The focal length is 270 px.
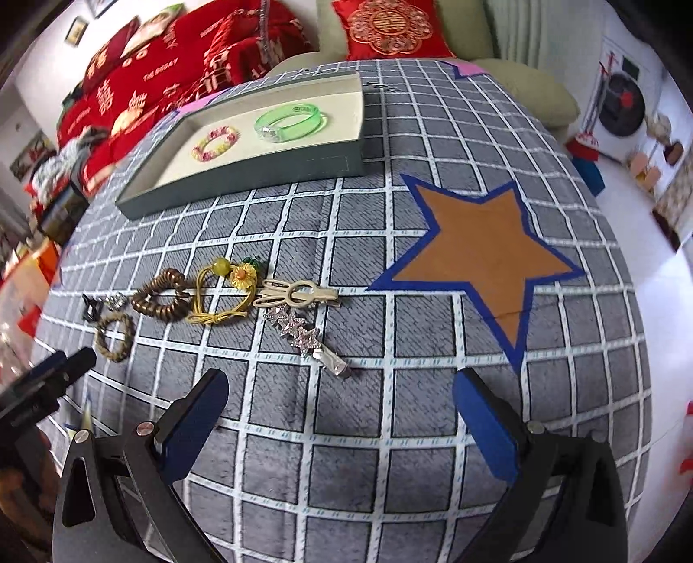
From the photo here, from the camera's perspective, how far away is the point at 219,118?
319 mm

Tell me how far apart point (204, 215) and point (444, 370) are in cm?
22.6

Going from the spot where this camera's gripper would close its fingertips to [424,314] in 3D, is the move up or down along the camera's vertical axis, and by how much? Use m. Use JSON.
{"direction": "up", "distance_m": 0.026}

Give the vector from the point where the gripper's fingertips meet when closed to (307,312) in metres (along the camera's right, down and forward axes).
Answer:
(-0.020, -0.027, 0.025)

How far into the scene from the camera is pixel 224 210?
0.690 feet

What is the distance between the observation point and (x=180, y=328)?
6.52 inches

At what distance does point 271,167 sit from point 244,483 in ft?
0.730

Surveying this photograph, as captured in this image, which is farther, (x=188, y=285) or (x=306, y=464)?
(x=188, y=285)

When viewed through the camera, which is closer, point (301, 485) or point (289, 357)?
point (301, 485)

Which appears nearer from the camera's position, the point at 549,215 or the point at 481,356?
the point at 481,356

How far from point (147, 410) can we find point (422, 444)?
0.594ft

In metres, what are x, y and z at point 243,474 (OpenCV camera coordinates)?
(-0.054, 0.100, 0.118)

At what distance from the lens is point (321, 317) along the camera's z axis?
15.2 centimetres

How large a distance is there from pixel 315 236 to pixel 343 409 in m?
0.113

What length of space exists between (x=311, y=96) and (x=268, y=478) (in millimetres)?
418

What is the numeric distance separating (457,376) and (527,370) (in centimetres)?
5.4

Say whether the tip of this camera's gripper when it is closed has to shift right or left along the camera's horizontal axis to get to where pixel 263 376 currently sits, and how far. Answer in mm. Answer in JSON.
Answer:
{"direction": "left", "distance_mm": 44}

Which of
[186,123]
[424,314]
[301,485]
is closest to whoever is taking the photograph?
[301,485]

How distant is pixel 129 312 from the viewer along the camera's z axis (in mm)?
183

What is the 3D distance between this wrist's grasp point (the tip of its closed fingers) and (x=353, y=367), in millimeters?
11

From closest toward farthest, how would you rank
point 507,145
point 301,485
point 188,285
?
point 301,485 → point 188,285 → point 507,145

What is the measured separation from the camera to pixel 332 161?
187 millimetres

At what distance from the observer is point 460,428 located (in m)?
0.113

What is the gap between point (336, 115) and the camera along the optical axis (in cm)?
25.6

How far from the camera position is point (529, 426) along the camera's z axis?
2.41 inches

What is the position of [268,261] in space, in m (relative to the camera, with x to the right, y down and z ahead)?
(-0.048, -0.024, 0.177)

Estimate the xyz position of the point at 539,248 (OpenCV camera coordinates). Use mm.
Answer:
(143, -34, 149)
